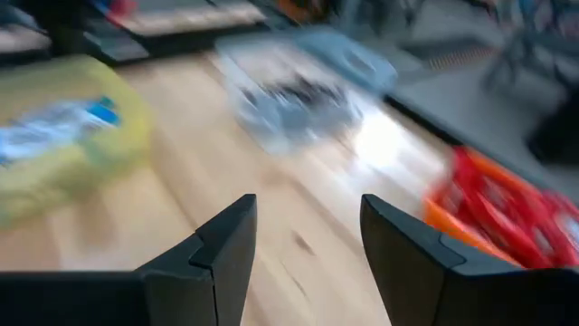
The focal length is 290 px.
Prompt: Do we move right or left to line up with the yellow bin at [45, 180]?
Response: Left

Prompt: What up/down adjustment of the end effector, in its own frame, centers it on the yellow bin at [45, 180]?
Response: Down 1.8 inches

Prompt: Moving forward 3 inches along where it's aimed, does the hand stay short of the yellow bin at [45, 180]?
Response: Yes

